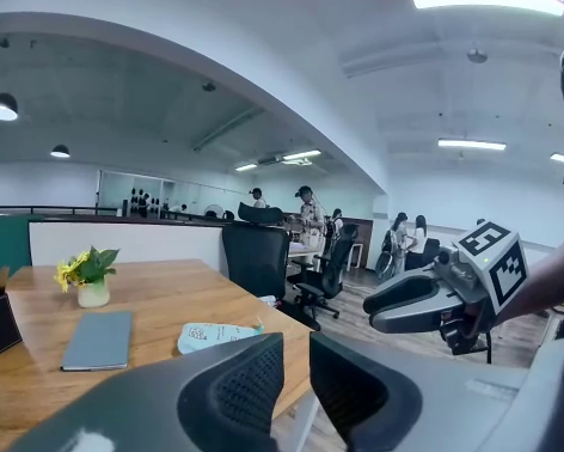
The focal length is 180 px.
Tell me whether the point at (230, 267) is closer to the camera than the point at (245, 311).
no

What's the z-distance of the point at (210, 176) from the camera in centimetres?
~573 cm

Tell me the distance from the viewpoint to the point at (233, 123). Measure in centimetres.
~399 cm

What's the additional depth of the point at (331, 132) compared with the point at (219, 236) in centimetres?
~89 cm

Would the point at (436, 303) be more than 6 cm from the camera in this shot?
yes

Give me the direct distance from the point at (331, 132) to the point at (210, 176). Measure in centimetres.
~471 cm

